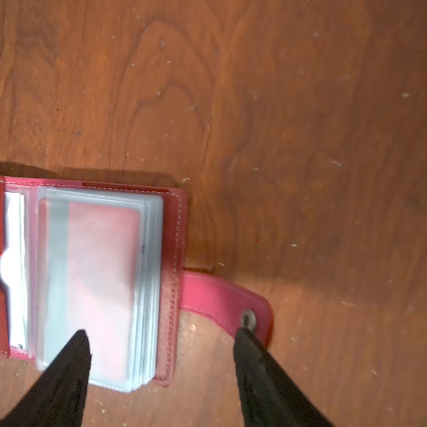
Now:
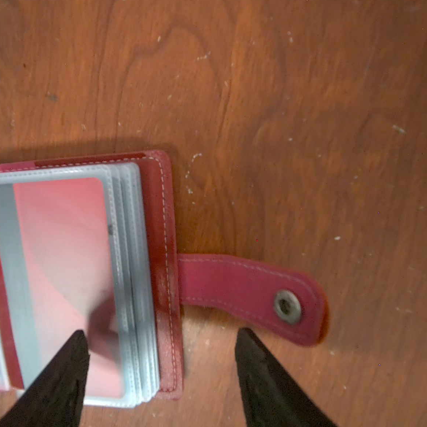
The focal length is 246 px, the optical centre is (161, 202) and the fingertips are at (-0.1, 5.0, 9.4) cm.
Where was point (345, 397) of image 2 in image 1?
[304, 376]
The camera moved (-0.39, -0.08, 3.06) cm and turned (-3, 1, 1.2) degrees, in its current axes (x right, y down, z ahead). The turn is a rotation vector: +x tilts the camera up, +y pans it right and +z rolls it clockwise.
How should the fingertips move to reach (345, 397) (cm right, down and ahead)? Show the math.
In image 1: (304, 376)
Lens distortion: small
Corrected for the turn = (304, 376) rotated by (3, -1, -1.2) degrees = (297, 353)
Parallax in x = 297 - 345 = -48 px
Pixels from centre = 297 - 161 = 136 px
Depth = (focal length × move right - pixels from centre × move ahead) / parallax = (246 × (-0.39) - 136 × 3.06) / (-48) = (-95.94 - 416.16) / (-48) = -512.1 / (-48) = 10.7 cm
Right of the camera ≈ 8.0 cm
Down from the camera ≈ 8.0 cm
Offset = (right, down, depth) - fingertips = (8.0, 8.0, 10.7) - (-0.1, 5.0, 9.4) = (8.1, 3.0, 1.3) cm
Would the fingertips close on that exact spot? no
